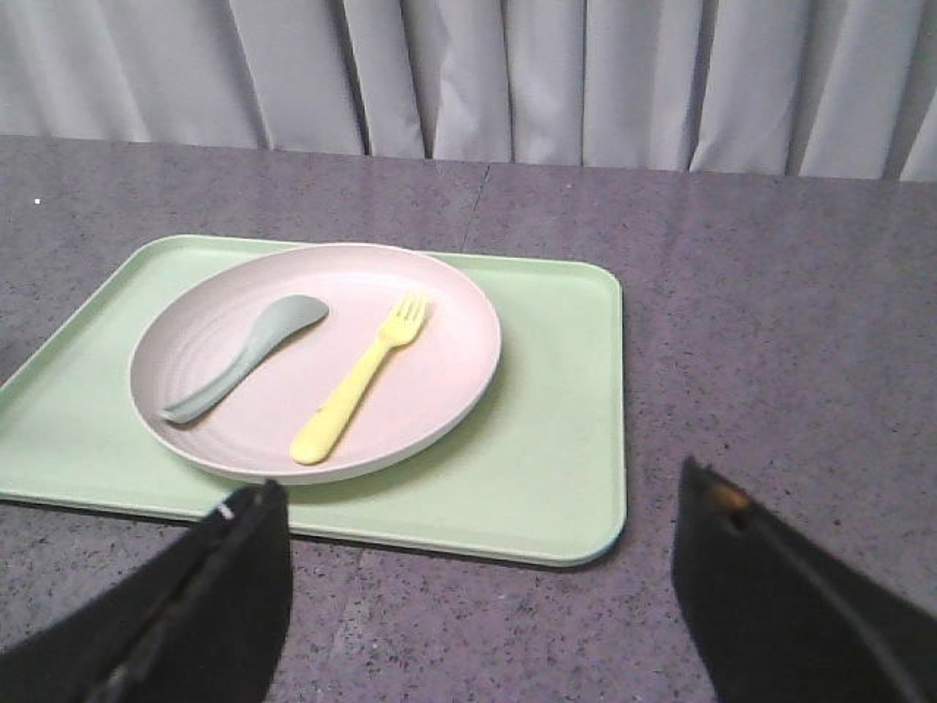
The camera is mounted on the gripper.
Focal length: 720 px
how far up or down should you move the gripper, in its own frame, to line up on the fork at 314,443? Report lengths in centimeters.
down: 13 centimeters
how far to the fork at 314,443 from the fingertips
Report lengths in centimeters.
about 31 centimeters
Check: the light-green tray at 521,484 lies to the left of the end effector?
no
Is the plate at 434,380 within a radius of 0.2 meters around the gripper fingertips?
no
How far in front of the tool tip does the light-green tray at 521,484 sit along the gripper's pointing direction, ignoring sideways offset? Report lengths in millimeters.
about 240 millimeters
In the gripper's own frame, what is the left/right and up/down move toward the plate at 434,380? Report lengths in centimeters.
left: 2 centimeters, down: 12 centimeters
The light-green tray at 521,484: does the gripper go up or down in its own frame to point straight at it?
down
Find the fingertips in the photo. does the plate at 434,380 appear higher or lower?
higher
